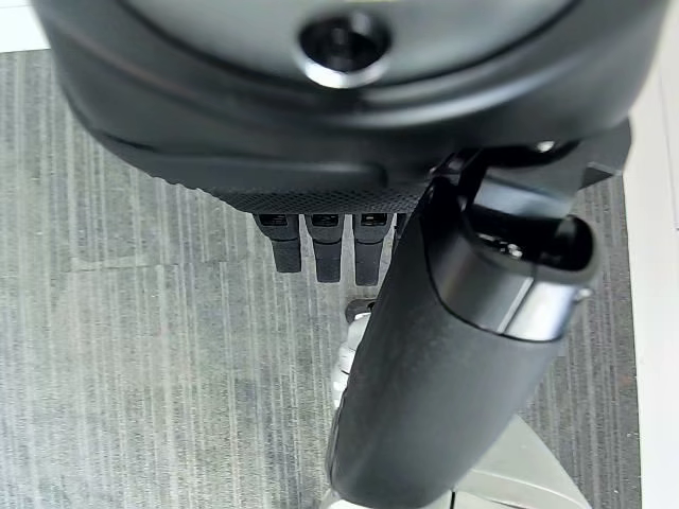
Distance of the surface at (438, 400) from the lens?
Around 7.8 centimetres.
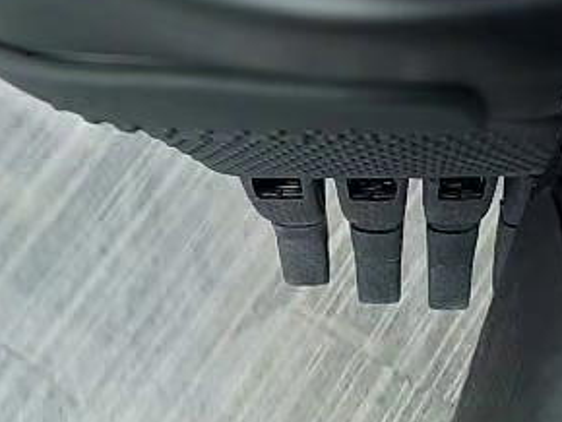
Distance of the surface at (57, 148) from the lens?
Around 88.4 centimetres.
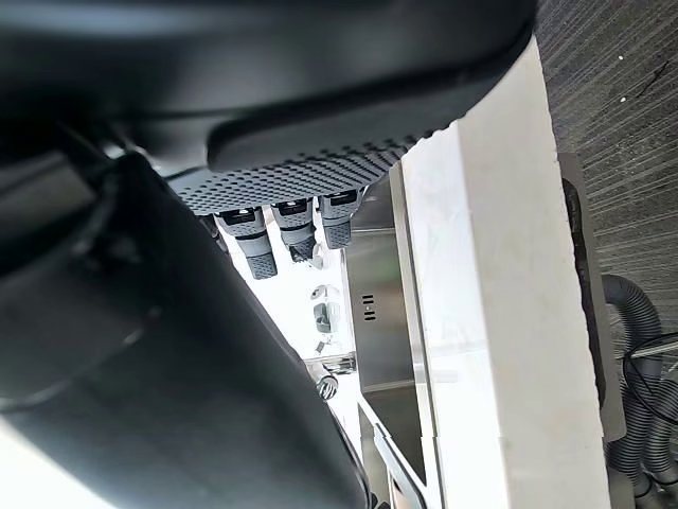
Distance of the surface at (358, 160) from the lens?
Around 7.8 centimetres.
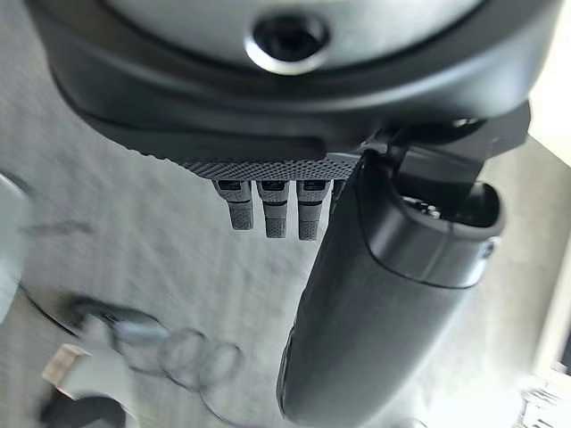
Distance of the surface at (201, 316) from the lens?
Around 68.3 centimetres.
